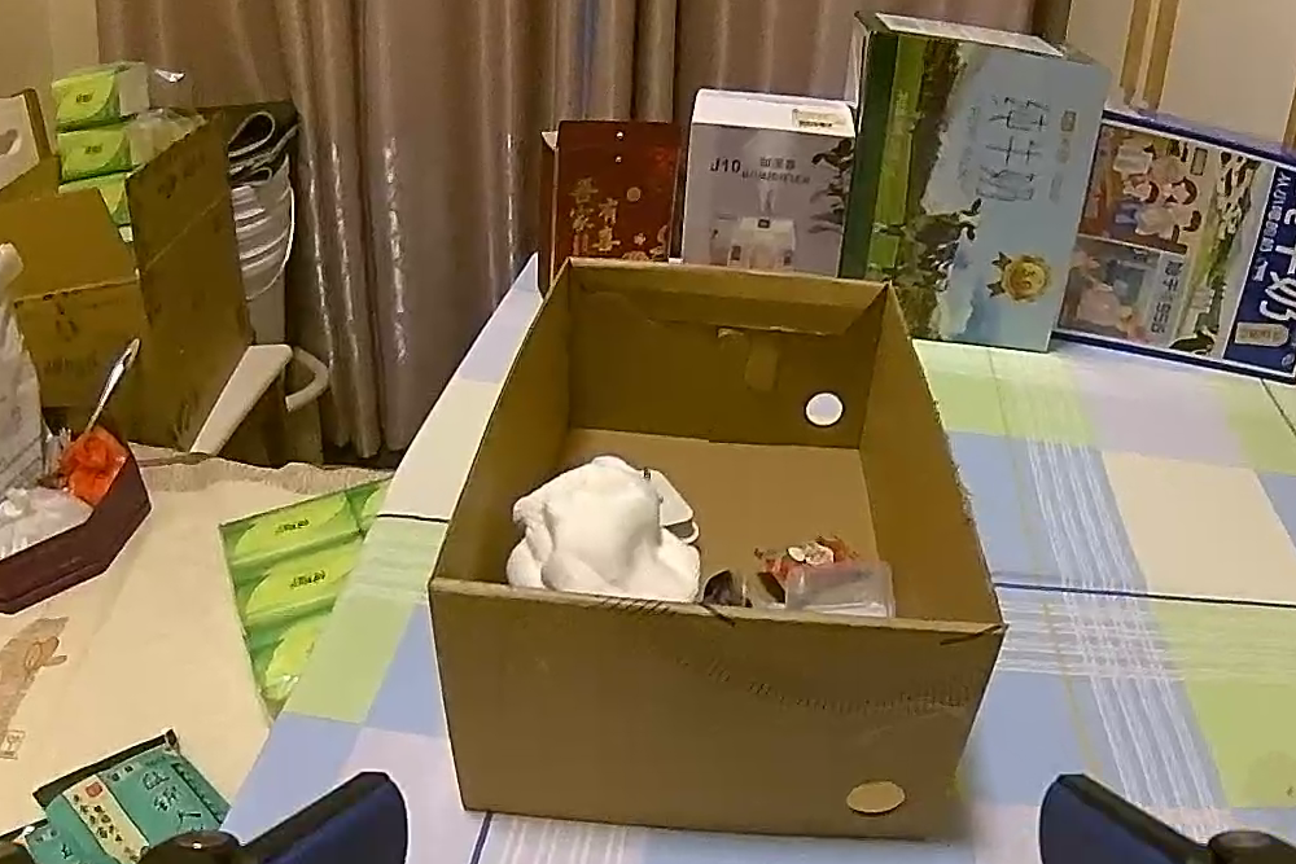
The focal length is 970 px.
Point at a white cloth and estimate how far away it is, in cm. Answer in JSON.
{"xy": [595, 529], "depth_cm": 41.3}
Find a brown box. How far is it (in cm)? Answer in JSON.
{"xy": [688, 716], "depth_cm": 36.4}
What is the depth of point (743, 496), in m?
0.620
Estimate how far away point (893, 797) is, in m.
0.395
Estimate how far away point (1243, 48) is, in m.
0.867
